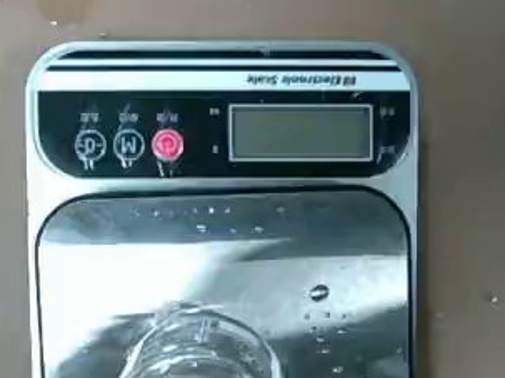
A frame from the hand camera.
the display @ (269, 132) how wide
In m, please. Approximately 0.021 m.
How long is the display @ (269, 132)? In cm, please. I'd say 5.3 cm.
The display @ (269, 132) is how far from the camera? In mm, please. That's 243 mm.
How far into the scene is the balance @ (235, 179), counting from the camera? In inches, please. Looks like 9.6 in.
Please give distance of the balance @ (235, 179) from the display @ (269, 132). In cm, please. My estimate is 2.2 cm.
